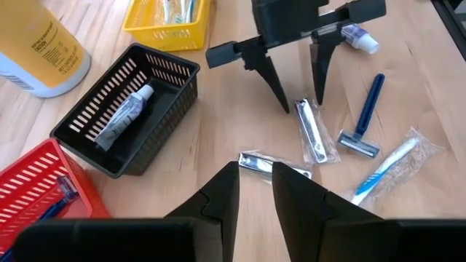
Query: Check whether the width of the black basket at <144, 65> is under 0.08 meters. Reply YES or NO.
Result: NO.
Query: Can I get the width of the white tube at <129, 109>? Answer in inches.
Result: 0.9 inches.
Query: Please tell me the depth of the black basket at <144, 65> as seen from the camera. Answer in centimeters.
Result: 32.7 centimeters.
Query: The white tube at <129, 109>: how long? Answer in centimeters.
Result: 9.7 centimeters.
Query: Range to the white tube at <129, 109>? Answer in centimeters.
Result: 29.8 centimeters.
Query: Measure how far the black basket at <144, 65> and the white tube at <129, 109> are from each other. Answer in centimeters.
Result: 7.1 centimeters.
